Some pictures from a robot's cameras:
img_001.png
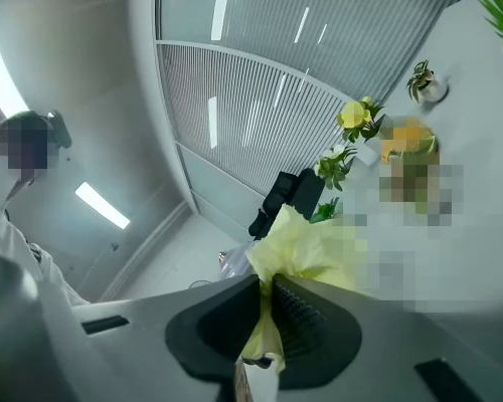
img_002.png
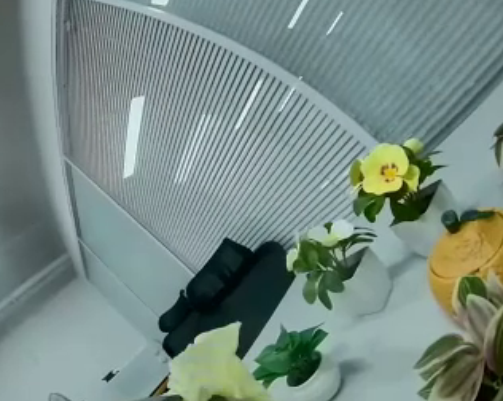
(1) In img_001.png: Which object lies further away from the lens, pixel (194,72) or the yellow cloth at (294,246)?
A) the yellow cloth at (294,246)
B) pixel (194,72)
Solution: B
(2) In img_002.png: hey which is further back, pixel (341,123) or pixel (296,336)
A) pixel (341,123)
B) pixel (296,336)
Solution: A
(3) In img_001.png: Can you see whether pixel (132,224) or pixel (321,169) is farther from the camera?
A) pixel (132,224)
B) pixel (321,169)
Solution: A
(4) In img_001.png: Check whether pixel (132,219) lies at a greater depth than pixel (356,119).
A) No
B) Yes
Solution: B
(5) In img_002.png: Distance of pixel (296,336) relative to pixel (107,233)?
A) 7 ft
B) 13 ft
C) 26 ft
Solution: A
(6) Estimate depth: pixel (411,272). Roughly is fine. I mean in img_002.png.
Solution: 1 ft
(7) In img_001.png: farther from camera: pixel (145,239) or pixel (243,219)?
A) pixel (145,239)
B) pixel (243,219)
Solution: A
